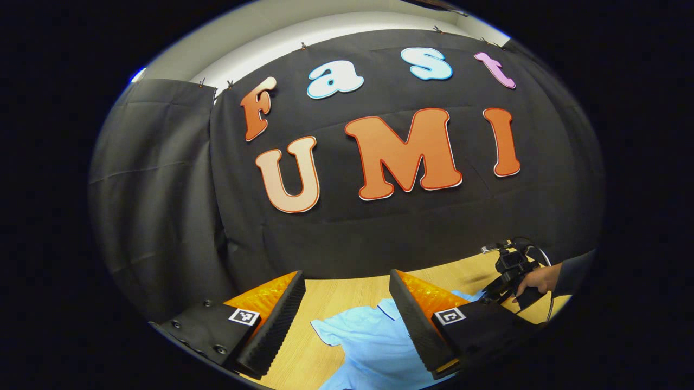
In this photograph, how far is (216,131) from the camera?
0.78 meters

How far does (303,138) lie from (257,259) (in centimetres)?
72.0

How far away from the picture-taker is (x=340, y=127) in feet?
1.96

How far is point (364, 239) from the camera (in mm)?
664

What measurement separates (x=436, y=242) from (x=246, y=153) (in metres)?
1.00

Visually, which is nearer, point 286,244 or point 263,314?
point 263,314

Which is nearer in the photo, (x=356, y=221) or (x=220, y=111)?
(x=356, y=221)

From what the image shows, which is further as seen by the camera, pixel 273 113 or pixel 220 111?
pixel 220 111

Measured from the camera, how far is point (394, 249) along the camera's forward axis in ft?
2.12

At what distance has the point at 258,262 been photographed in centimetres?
78.6

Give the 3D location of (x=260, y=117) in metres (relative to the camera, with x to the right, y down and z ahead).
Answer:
(-0.423, -0.459, 0.698)

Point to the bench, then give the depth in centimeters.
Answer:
(336, 298), 56.6 centimeters

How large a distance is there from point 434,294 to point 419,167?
532 mm

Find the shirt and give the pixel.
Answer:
(368, 341)

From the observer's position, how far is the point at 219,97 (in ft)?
2.56

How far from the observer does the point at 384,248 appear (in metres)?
0.65

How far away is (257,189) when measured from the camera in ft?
2.52

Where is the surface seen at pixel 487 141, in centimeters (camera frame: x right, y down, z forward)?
(52.4, -24.0, 44.9)

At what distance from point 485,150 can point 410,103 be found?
0.34 m

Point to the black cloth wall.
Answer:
(162, 179)
